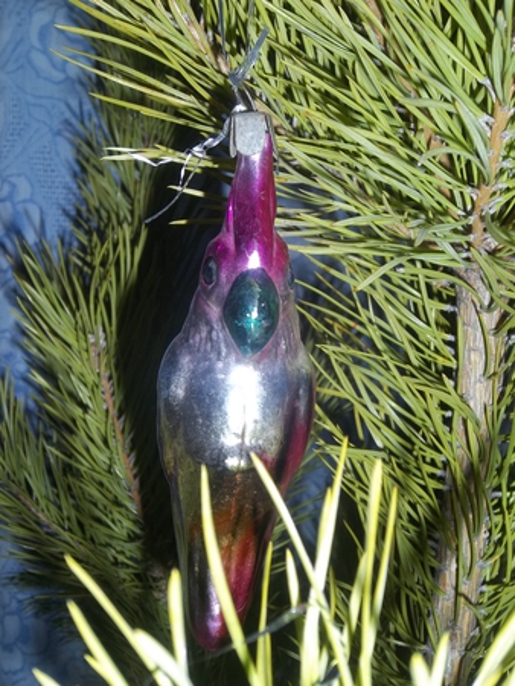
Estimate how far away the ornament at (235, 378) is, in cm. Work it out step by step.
Opposite edges: (242, 114), (242, 619)
True span ~ 11.2 cm
Span in the image = 619 - 114 = 505 px
Focal length ~ 1150 px
Distance = focal length * true span / span in the image = 1150 * 11.2 / 505 = 25.5 cm
